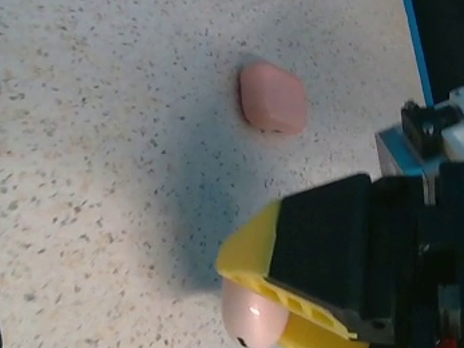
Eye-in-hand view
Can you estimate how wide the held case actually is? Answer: 2.9 cm.
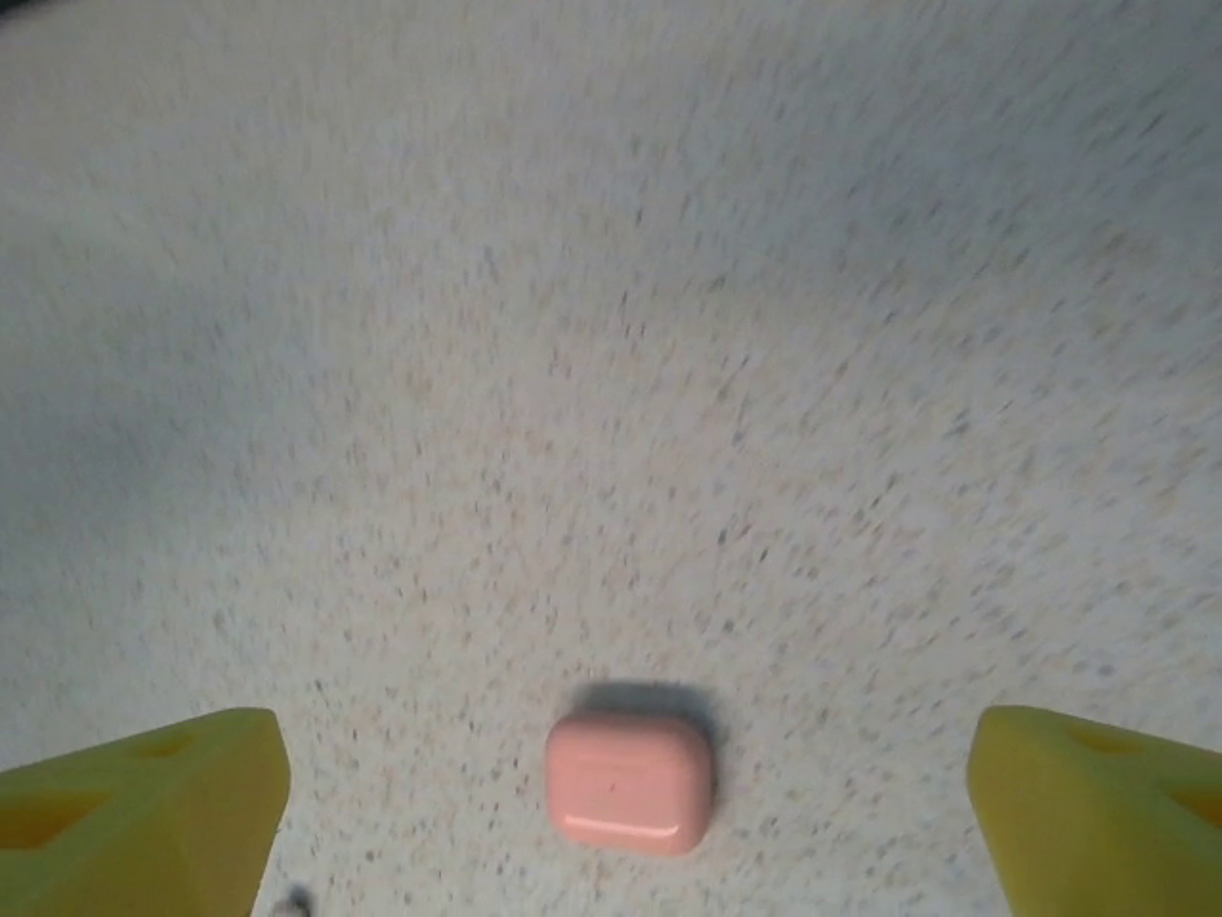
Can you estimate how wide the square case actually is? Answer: 6.0 cm.
